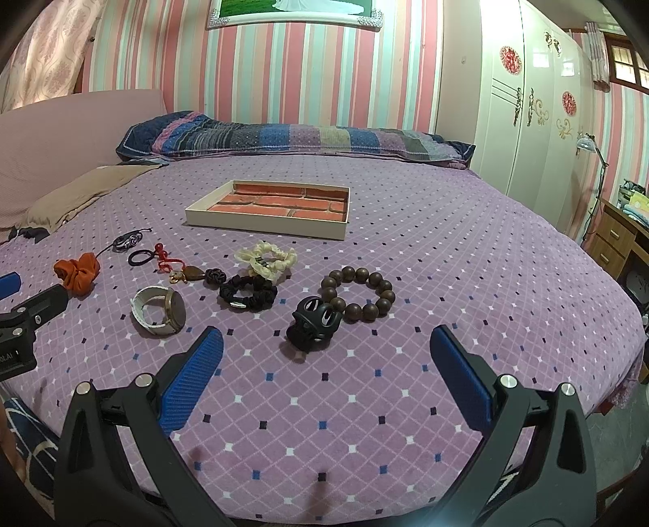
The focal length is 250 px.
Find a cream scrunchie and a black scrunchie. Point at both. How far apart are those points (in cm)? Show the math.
Cream scrunchie: at (271, 271), depth ≈ 31.5 cm
Black scrunchie: at (264, 293), depth ≈ 28.4 cm
Gap across the image ≈ 2.4 cm
Depth gap = 31.5 - 28.4 = 3.1 cm
Total distance = √(gap across the image² + depth gap²) = √(2.4² + 3.1²) = 3.9 cm
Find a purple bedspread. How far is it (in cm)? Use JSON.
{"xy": [366, 418], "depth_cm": 19.2}
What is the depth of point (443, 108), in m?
1.560
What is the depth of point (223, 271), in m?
0.345
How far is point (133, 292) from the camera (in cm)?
27.9
